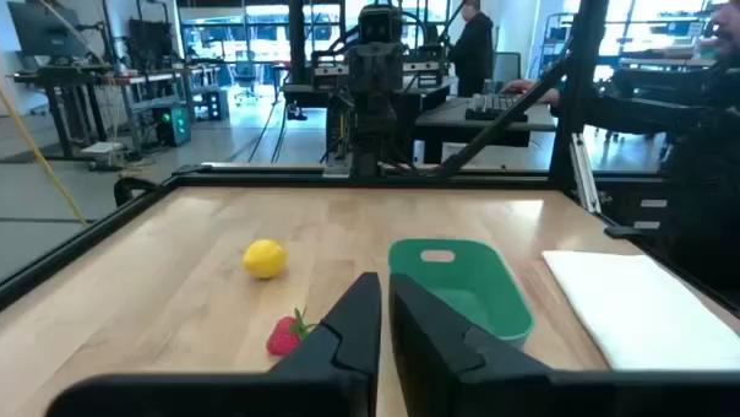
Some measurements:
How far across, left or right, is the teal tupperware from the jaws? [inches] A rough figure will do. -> right 4 inches
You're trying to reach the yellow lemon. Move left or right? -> left
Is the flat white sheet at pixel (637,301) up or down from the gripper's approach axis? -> down
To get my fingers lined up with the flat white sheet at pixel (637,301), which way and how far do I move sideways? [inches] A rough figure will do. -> right 11 inches
